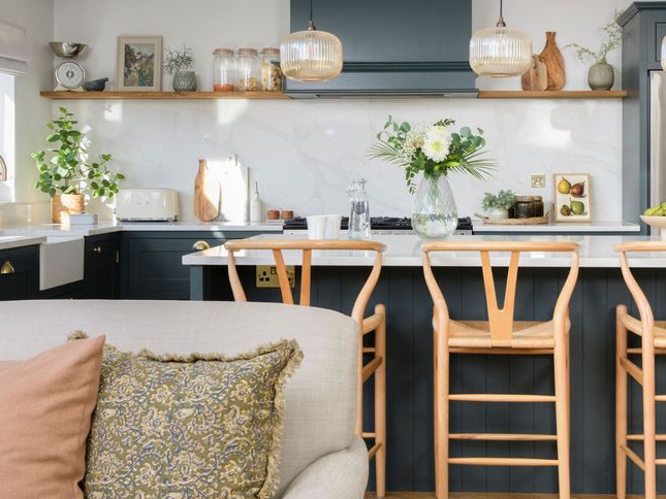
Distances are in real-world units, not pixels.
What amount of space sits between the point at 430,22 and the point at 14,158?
2639 mm

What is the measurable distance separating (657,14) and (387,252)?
9.36 feet

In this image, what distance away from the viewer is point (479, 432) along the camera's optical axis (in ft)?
11.0

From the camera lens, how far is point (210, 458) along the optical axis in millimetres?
1603

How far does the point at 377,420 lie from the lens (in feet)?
10.5

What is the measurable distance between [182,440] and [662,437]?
2.11m

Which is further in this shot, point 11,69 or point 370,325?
point 11,69

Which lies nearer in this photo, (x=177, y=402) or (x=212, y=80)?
(x=177, y=402)

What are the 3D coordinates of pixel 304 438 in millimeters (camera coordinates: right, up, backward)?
(-54, -365, -1807)

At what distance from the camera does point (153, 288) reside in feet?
18.9

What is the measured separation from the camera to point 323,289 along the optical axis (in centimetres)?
340

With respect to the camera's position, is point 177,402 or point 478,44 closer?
point 177,402

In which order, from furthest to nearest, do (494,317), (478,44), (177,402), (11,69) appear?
(11,69) > (478,44) > (494,317) > (177,402)

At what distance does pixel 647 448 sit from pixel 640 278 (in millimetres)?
678

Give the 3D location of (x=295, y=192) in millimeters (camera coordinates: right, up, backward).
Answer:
(-238, 377, -6122)

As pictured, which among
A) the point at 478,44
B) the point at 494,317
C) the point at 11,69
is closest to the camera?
the point at 494,317

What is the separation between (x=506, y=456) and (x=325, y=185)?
3061 mm

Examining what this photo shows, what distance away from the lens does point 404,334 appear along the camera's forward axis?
11.0ft

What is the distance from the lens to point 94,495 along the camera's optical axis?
1.66 meters

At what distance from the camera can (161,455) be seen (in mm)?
1622

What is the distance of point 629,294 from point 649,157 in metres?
2.16

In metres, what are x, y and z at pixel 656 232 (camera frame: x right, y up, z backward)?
(1.77, 0.09, -4.92)

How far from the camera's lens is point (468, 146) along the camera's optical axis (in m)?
3.56
